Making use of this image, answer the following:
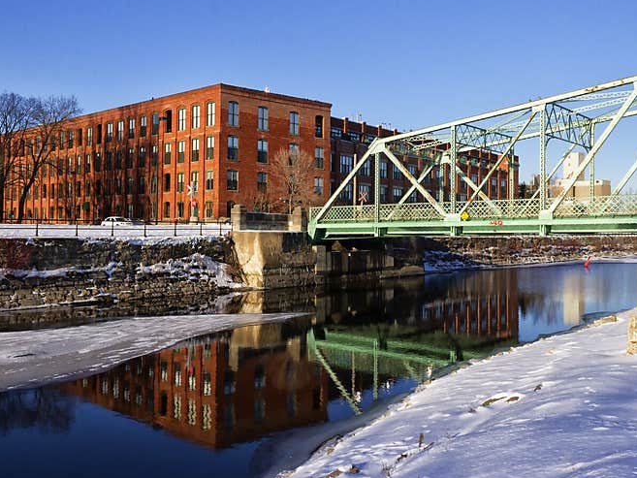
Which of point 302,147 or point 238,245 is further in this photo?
point 302,147

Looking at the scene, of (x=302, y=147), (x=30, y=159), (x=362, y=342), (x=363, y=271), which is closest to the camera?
(x=362, y=342)

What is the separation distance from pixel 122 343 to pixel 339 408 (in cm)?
1046

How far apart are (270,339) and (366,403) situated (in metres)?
9.41

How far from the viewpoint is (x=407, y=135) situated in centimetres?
3505

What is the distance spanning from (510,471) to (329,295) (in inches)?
1345

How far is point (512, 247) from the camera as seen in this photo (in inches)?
3139

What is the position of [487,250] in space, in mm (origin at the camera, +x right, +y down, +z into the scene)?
(22521, 1551, 74594)

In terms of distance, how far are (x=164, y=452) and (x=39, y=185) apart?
77.3m

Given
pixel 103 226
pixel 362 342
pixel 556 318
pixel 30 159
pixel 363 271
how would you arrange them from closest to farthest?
pixel 362 342, pixel 556 318, pixel 103 226, pixel 363 271, pixel 30 159

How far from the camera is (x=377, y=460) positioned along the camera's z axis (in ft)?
28.2

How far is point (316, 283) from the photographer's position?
152ft

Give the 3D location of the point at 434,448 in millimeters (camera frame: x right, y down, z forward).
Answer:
(1738, 3128, 8333)

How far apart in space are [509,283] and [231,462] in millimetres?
43359

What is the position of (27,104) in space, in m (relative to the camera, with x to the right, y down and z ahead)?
(-33.49, -15.52, 64.16)

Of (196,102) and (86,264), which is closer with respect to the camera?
(86,264)

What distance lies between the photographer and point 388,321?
3005 cm

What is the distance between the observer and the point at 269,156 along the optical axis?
195 ft

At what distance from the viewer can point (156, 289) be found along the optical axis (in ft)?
117

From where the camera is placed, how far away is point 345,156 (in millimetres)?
69176

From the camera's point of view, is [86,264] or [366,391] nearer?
[366,391]

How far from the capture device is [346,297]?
39.8 meters

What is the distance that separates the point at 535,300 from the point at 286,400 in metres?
27.7
